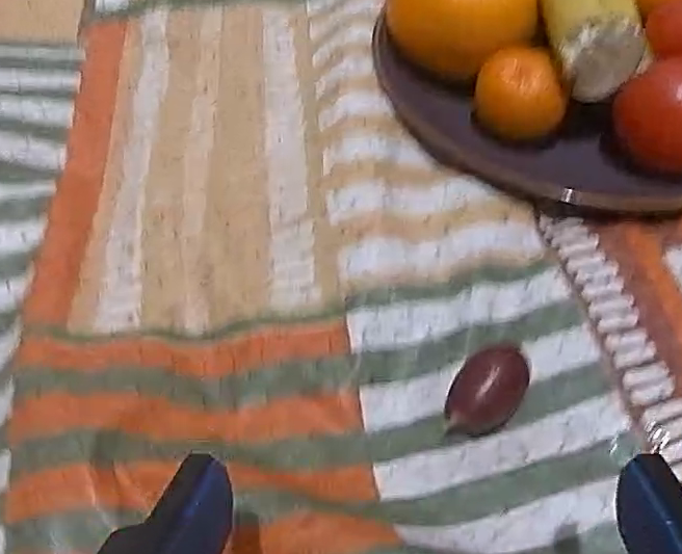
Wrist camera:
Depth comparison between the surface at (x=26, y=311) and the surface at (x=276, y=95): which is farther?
the surface at (x=276, y=95)
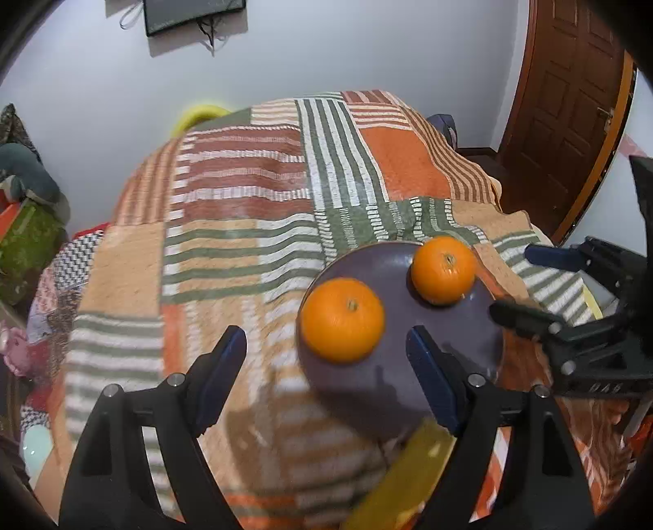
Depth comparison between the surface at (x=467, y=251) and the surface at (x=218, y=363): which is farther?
the surface at (x=467, y=251)
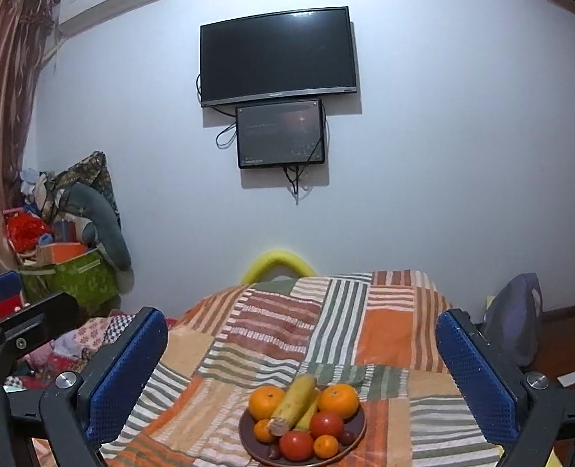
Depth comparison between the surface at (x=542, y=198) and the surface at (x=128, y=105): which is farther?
the surface at (x=128, y=105)
